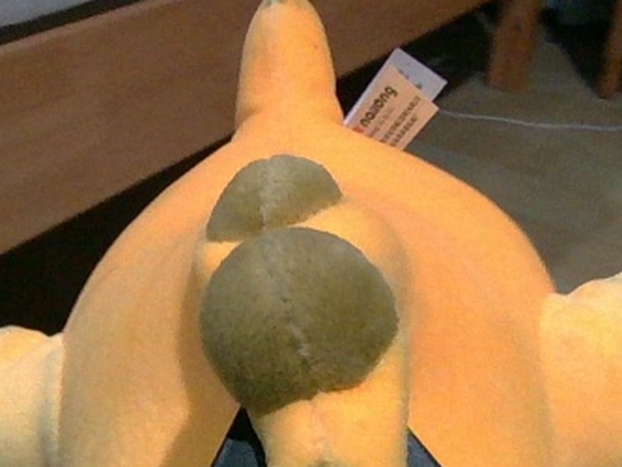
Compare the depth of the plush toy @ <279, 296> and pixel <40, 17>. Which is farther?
pixel <40, 17>

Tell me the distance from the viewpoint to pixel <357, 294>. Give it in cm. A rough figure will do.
7 cm

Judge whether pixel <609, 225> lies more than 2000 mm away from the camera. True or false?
false

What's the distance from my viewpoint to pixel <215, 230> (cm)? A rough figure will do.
8 cm

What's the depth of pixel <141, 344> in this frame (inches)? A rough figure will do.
5 in

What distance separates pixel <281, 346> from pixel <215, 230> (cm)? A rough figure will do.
2 cm

